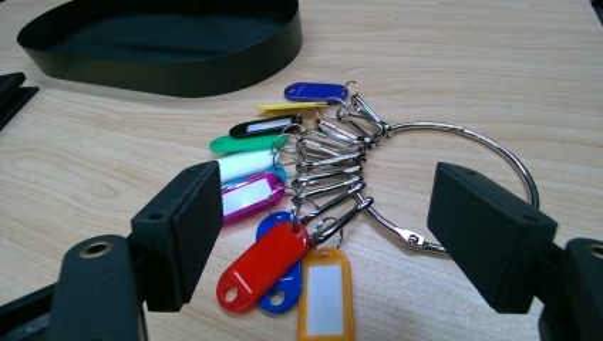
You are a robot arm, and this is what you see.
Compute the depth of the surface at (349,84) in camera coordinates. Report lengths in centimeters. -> 22.6 cm
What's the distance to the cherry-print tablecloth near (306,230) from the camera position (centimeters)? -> Cherry-print tablecloth not visible
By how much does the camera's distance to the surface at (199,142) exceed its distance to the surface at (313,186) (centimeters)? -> 3.9 cm
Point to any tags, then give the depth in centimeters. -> (263,263), 13.2 cm
